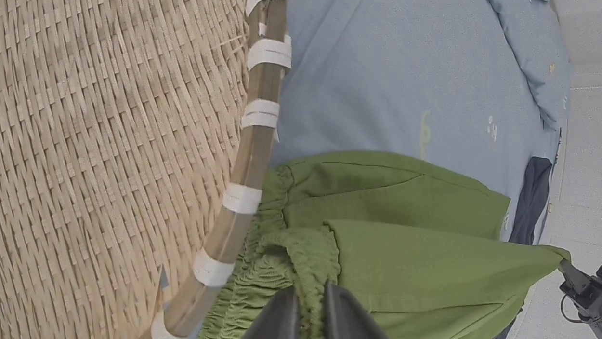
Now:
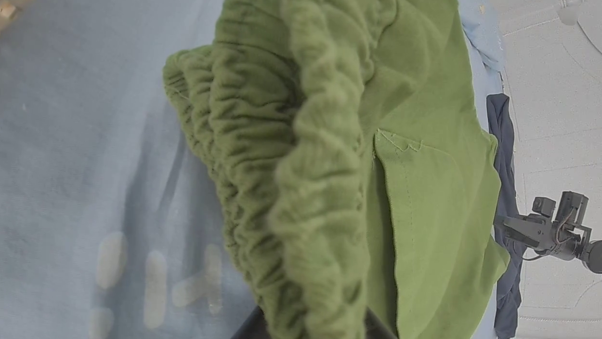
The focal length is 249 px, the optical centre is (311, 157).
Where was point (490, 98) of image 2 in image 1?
[533, 161]
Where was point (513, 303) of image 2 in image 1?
out of view
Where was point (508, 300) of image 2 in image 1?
out of view
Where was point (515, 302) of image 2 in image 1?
out of view
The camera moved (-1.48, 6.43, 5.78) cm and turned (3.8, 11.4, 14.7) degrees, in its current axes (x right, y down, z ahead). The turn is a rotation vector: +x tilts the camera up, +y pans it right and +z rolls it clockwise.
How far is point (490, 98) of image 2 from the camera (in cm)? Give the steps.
Same point in image 1: (533, 161)
Lens distortion: too large to triangulate
Depth: about 53.4 cm
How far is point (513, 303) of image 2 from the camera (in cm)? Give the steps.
Same point in image 1: out of view, so can't triangulate
Depth: about 45.0 cm
